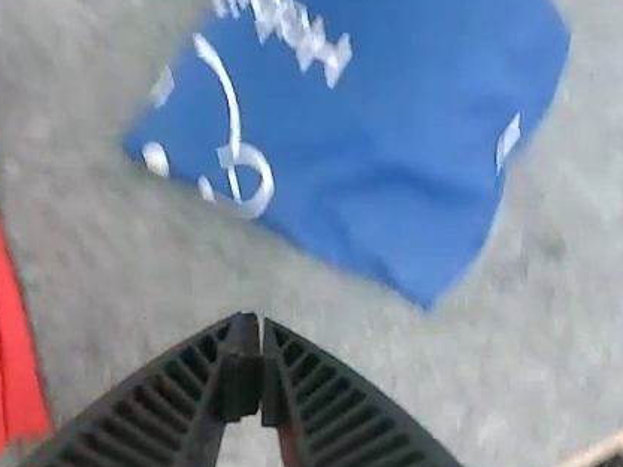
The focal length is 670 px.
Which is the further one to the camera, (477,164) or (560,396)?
(560,396)

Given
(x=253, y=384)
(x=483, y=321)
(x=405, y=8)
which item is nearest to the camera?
(x=253, y=384)

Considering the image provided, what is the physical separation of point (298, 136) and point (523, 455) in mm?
189

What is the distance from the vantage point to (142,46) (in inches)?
11.10

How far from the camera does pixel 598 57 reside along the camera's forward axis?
0.327 m

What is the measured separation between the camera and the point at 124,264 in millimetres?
283

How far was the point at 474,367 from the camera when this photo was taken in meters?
0.321

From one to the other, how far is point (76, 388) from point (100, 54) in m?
0.139

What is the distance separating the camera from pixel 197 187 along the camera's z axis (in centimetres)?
27.5

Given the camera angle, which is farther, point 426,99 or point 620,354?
point 620,354

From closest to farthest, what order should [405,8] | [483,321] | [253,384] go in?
[253,384]
[405,8]
[483,321]

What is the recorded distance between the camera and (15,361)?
27.4 cm

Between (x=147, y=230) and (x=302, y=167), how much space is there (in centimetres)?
7.1

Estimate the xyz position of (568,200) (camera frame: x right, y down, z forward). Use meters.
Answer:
(0.124, -0.016, 0.328)

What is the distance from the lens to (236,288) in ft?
0.962

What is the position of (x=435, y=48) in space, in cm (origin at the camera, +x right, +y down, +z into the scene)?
(5.2, -7.7, 28.1)

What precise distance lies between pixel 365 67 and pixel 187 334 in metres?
0.137

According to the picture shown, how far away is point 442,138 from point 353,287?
78 millimetres

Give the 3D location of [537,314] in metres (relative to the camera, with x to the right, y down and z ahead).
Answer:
(0.108, 0.039, 0.327)

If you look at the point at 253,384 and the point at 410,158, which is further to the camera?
the point at 410,158

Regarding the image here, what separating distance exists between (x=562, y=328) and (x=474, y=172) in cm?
10.2

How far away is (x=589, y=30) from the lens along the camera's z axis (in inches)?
12.83

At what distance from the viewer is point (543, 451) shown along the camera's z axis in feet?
1.081
